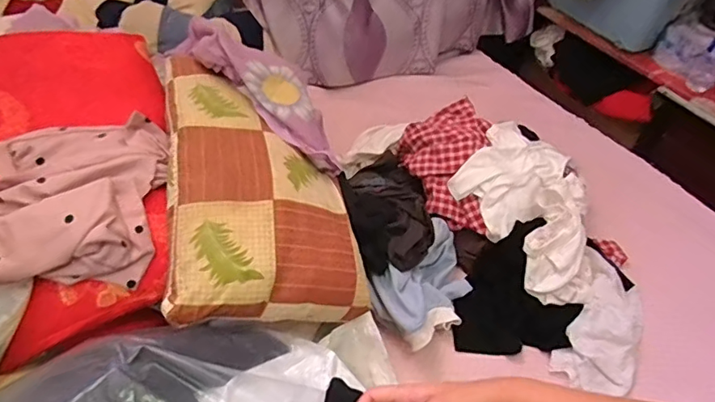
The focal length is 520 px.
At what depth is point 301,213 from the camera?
849 mm

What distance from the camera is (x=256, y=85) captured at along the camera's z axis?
96.3cm

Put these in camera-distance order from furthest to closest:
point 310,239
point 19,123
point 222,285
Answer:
1. point 19,123
2. point 310,239
3. point 222,285

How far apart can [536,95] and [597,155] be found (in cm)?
26.2

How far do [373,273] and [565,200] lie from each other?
16.19 inches

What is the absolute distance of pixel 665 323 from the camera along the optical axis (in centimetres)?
118.3

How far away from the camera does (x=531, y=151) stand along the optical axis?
1103 mm

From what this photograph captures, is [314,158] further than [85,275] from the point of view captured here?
Yes

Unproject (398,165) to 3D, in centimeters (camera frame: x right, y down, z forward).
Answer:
(9.2, -8.0, 117.8)

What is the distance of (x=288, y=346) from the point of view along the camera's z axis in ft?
2.62

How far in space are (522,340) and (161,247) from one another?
657 millimetres

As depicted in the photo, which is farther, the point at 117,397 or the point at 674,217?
the point at 674,217

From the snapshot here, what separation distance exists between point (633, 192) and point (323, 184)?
825 mm

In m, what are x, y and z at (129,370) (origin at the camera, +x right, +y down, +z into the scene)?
(-0.272, 0.202, 0.624)

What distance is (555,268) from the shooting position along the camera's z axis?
38.92 inches

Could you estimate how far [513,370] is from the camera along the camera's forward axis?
0.94 meters

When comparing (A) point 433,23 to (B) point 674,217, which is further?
(A) point 433,23

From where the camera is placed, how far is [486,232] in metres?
1.05

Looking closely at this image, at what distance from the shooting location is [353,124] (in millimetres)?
1472

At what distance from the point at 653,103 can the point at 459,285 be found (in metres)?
0.94

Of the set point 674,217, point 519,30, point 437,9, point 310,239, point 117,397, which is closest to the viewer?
point 117,397

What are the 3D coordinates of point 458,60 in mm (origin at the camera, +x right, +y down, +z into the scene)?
(307, -429, 1594)

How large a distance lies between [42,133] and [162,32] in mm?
499
